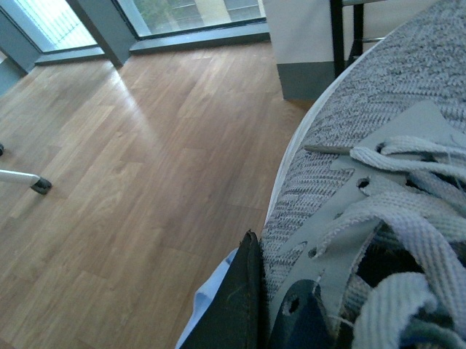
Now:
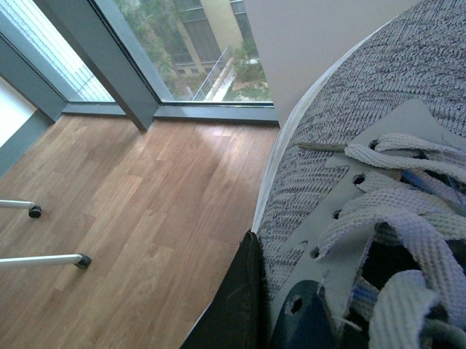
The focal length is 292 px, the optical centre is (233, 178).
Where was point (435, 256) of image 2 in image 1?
on the gripper
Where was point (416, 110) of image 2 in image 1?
moved
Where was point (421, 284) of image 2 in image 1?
on the gripper
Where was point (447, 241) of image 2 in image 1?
on the gripper
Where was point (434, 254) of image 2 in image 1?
on the gripper
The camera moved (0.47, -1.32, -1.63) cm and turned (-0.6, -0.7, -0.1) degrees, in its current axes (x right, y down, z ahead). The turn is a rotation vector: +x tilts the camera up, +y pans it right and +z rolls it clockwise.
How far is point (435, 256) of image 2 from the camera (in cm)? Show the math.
Match in image 1: it moves with the camera, so can't triangulate
Depth by eye ~ 5.9 cm
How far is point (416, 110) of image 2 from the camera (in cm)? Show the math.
Match in image 1: it moved, so can't triangulate
Depth by eye ~ 8.7 cm
